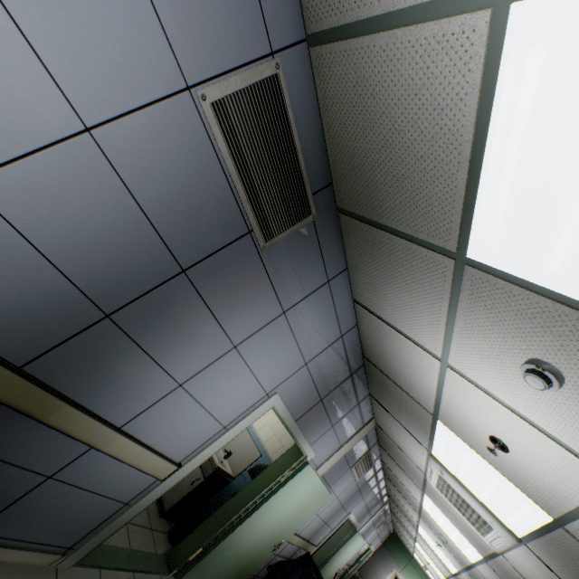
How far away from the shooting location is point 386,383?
3373 mm

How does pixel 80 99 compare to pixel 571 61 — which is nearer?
pixel 571 61

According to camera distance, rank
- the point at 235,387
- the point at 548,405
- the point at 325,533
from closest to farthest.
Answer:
1. the point at 548,405
2. the point at 235,387
3. the point at 325,533

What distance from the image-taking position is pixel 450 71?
1.07 m

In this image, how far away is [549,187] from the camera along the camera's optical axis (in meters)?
1.01

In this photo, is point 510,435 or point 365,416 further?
point 365,416

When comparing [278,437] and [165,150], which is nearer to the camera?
[165,150]

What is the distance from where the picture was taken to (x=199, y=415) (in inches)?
97.0

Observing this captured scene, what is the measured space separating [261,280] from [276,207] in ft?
1.79

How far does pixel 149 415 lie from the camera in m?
2.16

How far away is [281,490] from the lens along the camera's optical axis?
3.86 metres

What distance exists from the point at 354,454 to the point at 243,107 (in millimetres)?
5464

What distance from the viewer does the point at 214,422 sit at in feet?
8.59

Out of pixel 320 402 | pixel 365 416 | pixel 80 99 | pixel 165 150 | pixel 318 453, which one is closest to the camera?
pixel 80 99

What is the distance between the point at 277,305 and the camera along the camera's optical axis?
7.74 feet

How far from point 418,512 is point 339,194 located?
709cm

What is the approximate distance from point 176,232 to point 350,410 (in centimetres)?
356

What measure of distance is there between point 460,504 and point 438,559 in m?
5.94

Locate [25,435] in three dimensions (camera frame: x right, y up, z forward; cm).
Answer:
(-157, -87, 172)

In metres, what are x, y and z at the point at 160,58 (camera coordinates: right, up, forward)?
(-0.56, 1.01, 1.27)

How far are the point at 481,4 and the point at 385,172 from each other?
735 mm

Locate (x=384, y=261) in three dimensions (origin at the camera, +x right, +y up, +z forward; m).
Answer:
(0.68, 0.20, 2.06)

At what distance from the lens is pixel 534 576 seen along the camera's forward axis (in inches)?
118
